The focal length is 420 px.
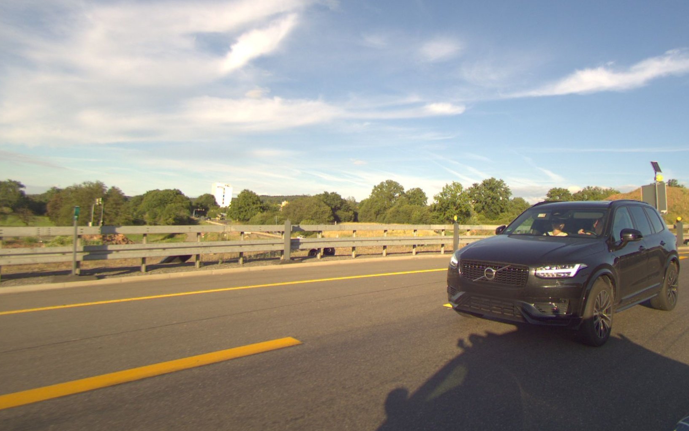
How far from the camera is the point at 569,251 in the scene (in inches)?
193

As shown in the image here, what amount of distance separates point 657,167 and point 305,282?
21.6m

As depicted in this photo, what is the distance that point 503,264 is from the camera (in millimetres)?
5209

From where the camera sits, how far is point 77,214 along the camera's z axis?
872cm

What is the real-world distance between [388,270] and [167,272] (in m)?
5.51

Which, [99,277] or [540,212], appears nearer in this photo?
[540,212]

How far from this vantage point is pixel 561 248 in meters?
4.93

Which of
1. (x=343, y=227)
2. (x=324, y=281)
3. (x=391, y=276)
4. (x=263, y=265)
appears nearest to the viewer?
(x=324, y=281)

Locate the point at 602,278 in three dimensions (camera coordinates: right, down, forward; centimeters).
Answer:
(309, 72, 492)

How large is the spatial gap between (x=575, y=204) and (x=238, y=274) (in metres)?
7.50

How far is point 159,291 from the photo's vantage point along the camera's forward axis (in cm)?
803

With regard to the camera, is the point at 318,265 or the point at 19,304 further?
the point at 318,265

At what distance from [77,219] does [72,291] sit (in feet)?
5.09

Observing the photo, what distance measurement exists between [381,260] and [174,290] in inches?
284

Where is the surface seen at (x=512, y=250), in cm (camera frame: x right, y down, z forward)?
(212, 42, 523)

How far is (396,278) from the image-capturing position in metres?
9.86

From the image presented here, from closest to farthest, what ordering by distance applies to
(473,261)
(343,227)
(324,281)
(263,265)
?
(473,261)
(324,281)
(263,265)
(343,227)

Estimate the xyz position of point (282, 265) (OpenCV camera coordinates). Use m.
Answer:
(-1.69, 1.34, 11.65)

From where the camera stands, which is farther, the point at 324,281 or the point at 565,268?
the point at 324,281

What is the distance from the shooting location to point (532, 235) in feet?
19.2

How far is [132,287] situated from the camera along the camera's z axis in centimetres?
845

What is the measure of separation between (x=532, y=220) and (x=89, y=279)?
8572 millimetres

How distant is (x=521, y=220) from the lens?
6.66m
